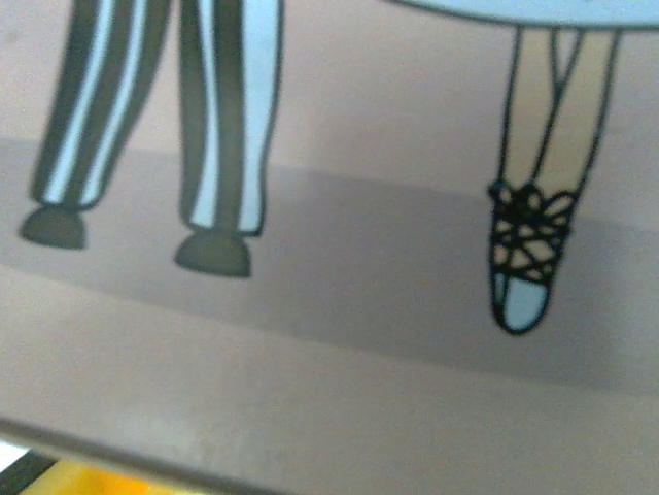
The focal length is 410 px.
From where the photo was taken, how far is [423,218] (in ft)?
0.37

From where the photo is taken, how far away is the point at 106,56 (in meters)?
0.12

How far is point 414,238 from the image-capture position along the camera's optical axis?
114mm

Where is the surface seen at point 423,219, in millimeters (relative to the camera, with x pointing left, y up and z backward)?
(-27, 8, -114)

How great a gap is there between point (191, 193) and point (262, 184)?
0.02 metres

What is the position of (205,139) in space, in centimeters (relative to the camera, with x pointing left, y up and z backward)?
(3.7, 3.3, -12.2)

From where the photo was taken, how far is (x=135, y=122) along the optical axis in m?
0.13

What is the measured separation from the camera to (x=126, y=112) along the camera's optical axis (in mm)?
126

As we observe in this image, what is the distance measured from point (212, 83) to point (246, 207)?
39 mm

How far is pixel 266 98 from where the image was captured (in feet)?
0.39

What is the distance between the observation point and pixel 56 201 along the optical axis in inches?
5.14

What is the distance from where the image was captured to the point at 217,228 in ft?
0.40

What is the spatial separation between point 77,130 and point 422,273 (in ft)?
0.38

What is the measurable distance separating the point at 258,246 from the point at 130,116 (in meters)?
0.06
